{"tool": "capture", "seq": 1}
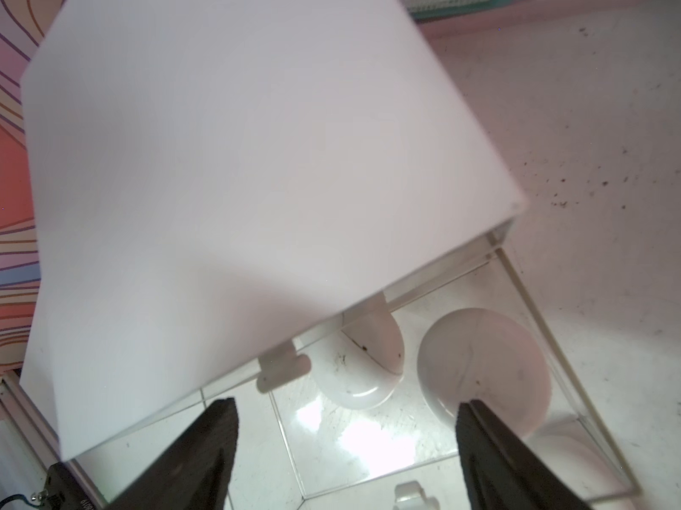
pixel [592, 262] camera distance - 0.149 m
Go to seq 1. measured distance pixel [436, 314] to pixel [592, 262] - 0.089 m
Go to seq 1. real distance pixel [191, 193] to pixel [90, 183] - 0.058 m
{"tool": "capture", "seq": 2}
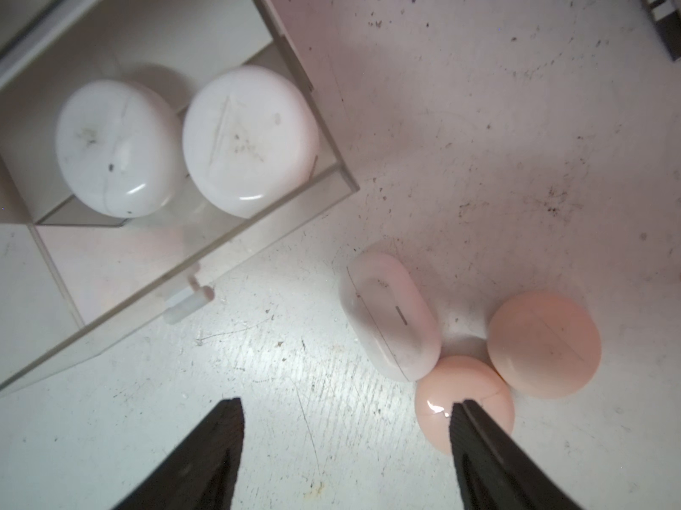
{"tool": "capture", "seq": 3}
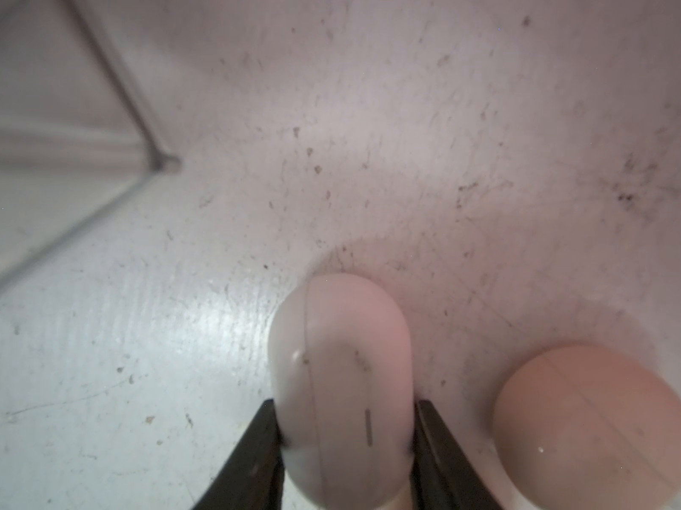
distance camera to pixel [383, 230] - 0.085 m
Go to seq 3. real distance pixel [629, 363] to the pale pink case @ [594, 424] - 0.019 m
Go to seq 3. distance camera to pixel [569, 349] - 0.081 m
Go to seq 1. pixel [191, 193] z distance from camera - 0.082 m
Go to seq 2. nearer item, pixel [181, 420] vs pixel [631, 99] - pixel [631, 99]
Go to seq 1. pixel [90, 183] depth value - 0.110 m
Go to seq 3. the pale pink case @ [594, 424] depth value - 0.072 m
